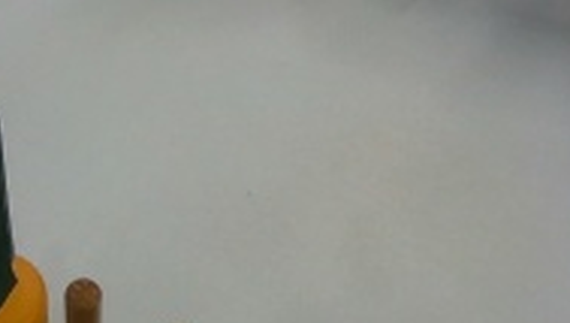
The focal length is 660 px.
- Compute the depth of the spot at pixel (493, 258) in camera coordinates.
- 0.306 m.
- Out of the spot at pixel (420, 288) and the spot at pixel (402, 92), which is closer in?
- The spot at pixel (420, 288).
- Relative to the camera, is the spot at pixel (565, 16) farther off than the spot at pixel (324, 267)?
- Yes.
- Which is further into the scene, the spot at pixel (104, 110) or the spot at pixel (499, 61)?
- The spot at pixel (499, 61).
